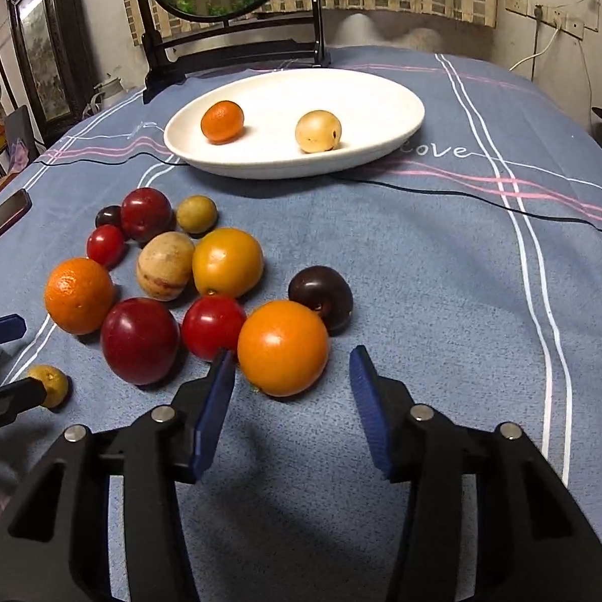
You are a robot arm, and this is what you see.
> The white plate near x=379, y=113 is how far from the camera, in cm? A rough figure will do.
28 cm
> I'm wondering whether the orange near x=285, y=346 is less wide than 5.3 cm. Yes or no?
yes
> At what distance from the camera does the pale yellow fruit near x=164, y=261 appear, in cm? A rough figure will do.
15 cm
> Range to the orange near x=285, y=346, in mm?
111 mm
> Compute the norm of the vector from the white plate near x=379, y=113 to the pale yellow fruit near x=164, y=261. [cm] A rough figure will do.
26 cm
